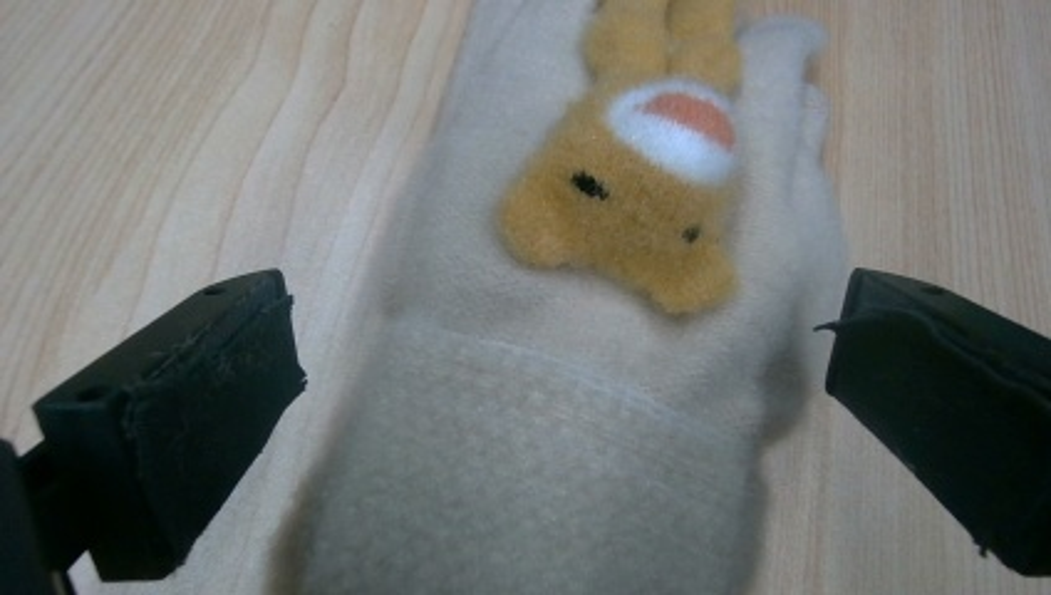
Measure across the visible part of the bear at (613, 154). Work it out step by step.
Actual size ≈ 3.2 cm
Endpoints: (533, 152), (734, 159)
Size in pixels = √((734 - 533)² + (159 - 152)²) = 201 px
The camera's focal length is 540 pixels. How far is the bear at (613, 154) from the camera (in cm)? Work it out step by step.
Depth = focal length × actual size / size in pixels = 540 × 3.2 / 201 = 8.6 cm
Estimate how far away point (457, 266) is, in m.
0.089
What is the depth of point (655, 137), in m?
0.080
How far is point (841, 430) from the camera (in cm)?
12.6
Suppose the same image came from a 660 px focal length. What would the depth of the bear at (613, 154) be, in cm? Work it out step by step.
Depth = focal length × actual size / size in pixels = 660 × 3.2 / 201 = 10.5 cm
